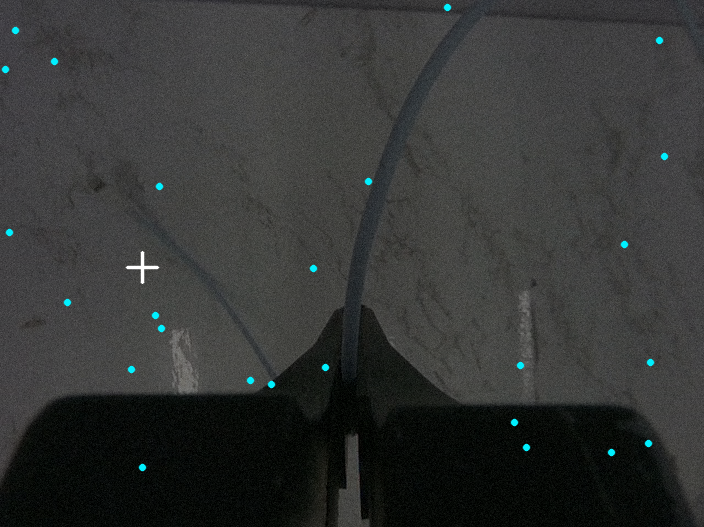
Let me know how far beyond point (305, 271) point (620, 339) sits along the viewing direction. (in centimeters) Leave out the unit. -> 4.7
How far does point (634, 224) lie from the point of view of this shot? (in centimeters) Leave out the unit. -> 30.1
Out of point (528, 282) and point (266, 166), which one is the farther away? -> point (528, 282)
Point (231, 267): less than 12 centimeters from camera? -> Nope
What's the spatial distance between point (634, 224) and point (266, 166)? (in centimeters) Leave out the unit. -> 25.5
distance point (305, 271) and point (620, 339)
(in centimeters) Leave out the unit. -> 22.6
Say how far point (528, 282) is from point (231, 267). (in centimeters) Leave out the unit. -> 18.9
